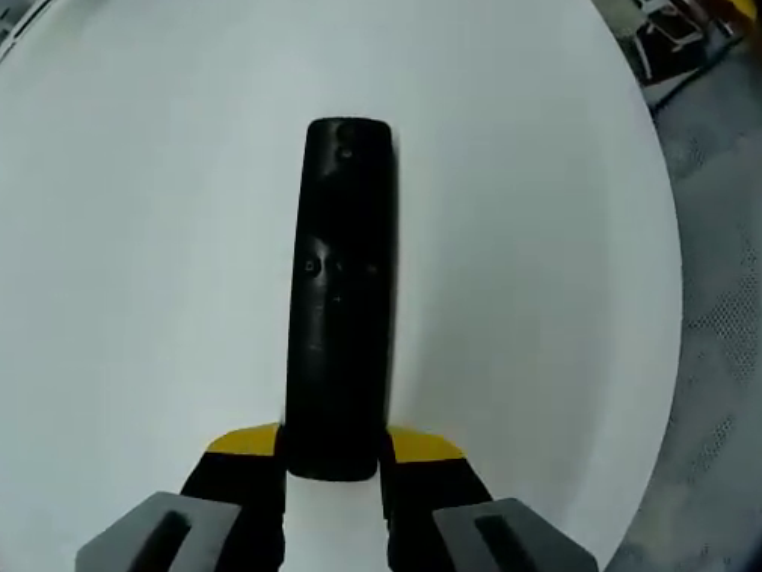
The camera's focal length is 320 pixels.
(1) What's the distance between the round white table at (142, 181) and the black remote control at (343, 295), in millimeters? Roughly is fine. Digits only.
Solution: 128
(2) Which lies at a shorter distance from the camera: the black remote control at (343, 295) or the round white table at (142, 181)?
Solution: black remote control
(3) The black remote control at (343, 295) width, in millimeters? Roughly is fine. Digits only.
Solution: 41
